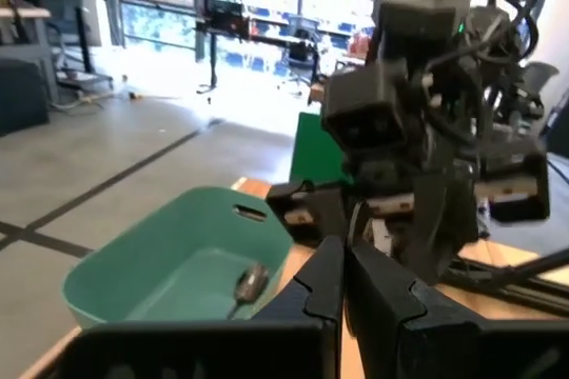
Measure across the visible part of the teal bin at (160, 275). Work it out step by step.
Real size ≈ 26.3 cm
Opposite edges: (81, 261), (289, 249)
Size in the image = √((289 - 81)² + (261 - 249)²) = 208 px
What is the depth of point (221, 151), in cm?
286.2
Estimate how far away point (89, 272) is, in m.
0.37
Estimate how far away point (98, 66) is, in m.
4.09
